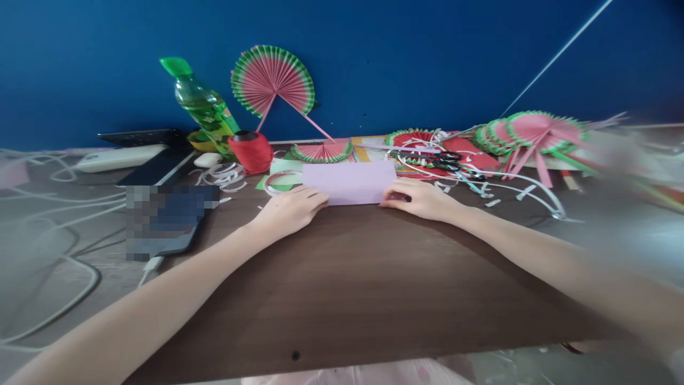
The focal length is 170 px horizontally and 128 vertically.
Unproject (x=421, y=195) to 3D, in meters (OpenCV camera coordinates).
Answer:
(0.121, 0.002, 0.242)

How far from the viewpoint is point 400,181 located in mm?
264

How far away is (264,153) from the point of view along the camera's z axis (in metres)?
0.321

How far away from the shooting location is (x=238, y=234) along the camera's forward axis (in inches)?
8.07

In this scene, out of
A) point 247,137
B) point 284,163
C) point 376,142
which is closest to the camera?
point 247,137

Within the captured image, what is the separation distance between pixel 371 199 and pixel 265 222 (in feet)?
0.583

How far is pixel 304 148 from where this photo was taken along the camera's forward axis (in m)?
0.395

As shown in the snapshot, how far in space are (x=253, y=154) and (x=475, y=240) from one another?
39.7cm

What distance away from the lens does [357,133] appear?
28.73 inches

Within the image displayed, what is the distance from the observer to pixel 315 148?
0.390 m

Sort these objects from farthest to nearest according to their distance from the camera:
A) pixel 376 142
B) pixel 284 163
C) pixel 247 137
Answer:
pixel 376 142 > pixel 284 163 > pixel 247 137

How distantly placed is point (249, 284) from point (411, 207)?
0.828 ft

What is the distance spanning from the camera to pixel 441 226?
25.7cm

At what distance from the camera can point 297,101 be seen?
1.105ft

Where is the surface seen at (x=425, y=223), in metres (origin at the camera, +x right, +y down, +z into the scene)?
(0.137, 0.059, 0.260)

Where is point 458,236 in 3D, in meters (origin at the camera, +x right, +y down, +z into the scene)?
(0.175, 0.081, 0.245)

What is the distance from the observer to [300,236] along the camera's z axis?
24.8cm

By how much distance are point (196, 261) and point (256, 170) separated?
0.224 m

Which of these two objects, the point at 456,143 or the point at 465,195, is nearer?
the point at 465,195

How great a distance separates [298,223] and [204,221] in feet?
0.526

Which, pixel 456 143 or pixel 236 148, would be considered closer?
pixel 236 148

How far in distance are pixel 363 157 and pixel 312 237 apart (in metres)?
0.254

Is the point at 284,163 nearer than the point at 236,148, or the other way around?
the point at 236,148
